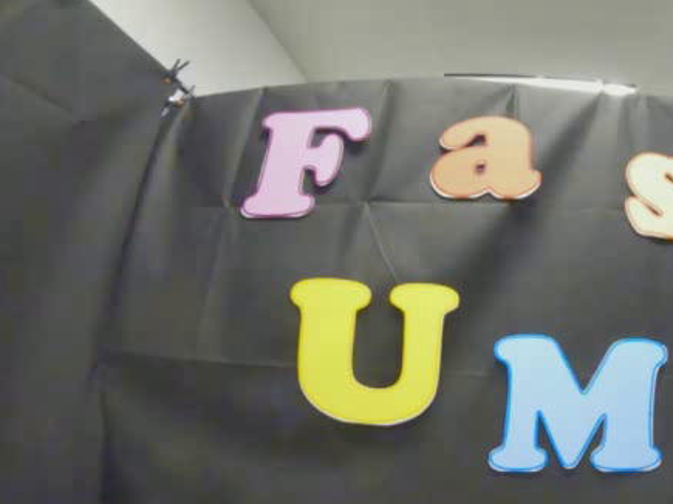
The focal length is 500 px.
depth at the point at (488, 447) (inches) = 35.2
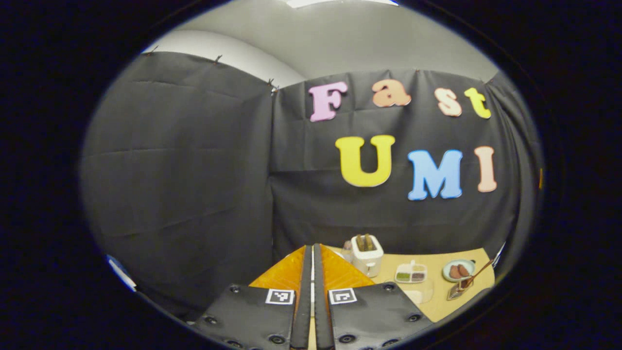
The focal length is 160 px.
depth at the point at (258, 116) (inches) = 44.8
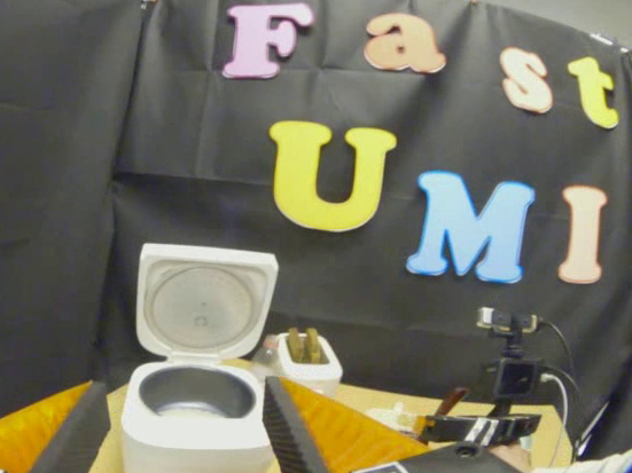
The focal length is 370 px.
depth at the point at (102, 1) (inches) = 36.0
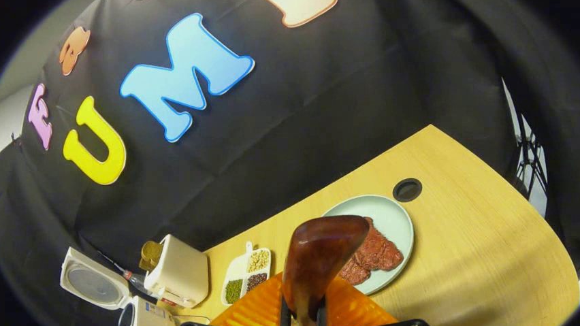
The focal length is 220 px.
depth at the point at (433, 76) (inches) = 15.9
